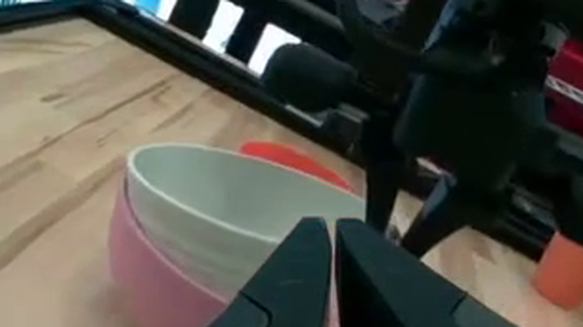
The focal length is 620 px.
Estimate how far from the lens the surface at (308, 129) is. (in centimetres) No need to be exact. That's 79 centimetres.
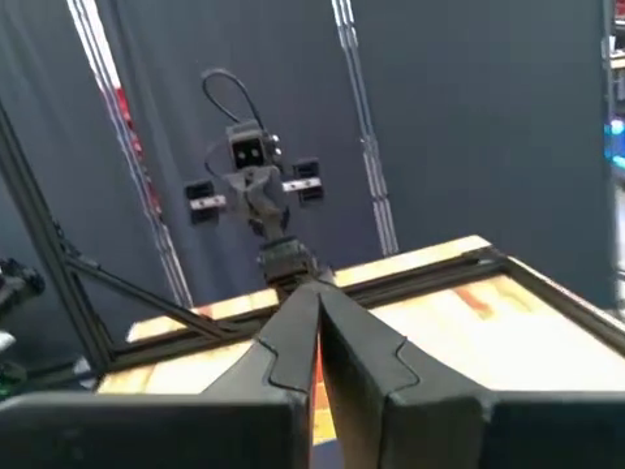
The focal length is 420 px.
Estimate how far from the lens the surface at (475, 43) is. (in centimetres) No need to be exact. That's 132 centimetres.
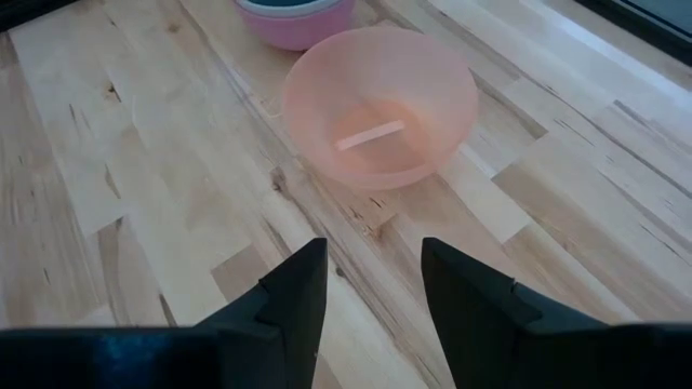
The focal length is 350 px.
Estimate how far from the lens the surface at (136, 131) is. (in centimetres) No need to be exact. That's 39 centimetres.
